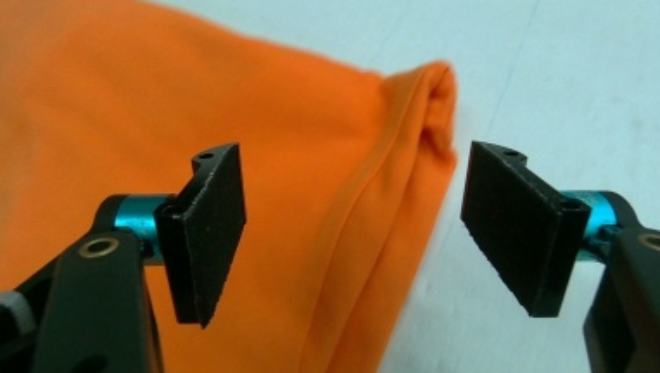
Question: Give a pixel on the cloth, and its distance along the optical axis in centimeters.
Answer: (408, 145), 17.3 cm

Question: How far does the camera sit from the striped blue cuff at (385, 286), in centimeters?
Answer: Not visible.

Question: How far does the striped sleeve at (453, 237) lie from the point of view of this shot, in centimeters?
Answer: Not in frame.

